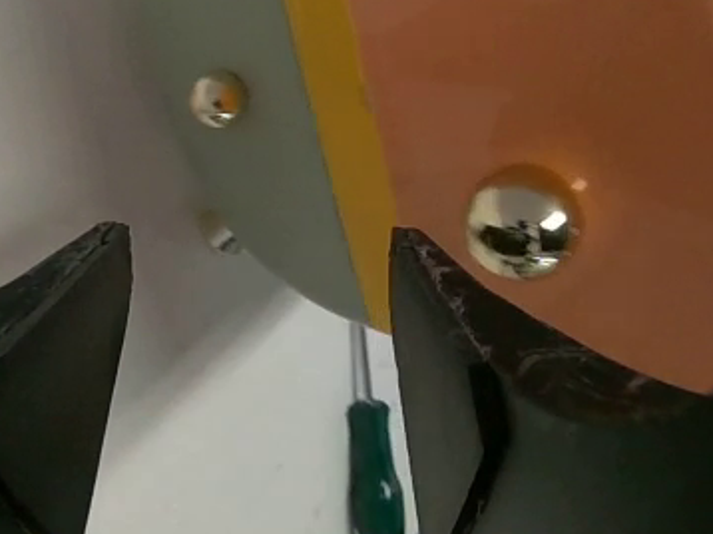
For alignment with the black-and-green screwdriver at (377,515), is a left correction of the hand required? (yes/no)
No
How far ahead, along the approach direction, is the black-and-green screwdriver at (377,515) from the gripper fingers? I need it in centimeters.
Approx. 4.8 cm.
